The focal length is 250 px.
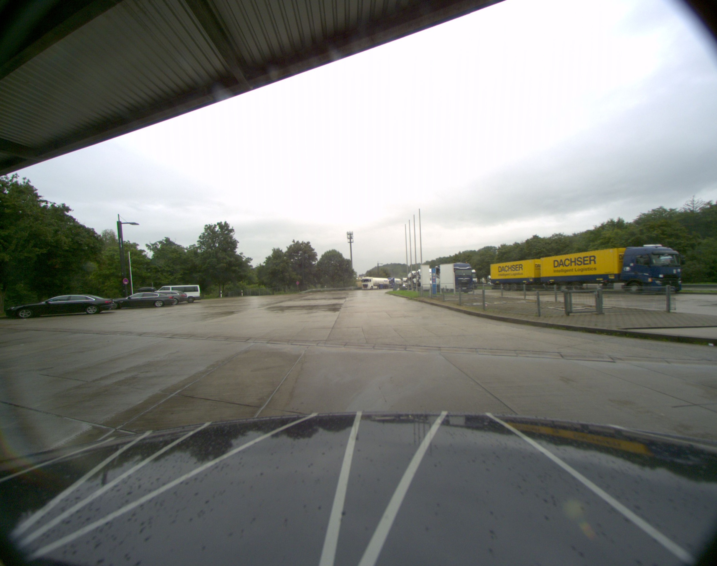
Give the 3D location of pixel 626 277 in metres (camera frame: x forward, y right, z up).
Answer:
(21.13, 22.38, 0.74)

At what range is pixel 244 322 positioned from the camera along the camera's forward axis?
38.5 feet

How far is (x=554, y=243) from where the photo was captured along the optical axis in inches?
1863

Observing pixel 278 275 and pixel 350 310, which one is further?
pixel 278 275

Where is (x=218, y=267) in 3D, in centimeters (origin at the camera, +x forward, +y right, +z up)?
(4084, -2286, 288)

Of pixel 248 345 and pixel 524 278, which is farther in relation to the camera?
pixel 524 278

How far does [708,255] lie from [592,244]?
1084 cm

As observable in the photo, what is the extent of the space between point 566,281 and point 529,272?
4.93 m

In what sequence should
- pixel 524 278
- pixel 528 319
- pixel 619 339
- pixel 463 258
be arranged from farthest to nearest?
pixel 463 258 > pixel 524 278 > pixel 528 319 > pixel 619 339

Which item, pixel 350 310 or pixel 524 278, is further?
pixel 524 278

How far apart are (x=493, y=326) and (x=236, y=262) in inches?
1722

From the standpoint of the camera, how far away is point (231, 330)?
9.57 m

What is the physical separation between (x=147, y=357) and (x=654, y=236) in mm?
53375

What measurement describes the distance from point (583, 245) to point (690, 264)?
38.5 ft

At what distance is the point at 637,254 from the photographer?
67.0ft

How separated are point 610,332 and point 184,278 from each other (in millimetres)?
49469

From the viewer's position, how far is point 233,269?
137 feet

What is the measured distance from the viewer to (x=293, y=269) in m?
55.1

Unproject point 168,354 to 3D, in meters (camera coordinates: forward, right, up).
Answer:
(6.57, -4.99, -1.79)

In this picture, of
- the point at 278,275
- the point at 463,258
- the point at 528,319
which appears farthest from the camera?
the point at 463,258

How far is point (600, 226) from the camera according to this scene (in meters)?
40.8

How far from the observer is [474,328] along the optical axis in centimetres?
876

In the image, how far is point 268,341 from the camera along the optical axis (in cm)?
755
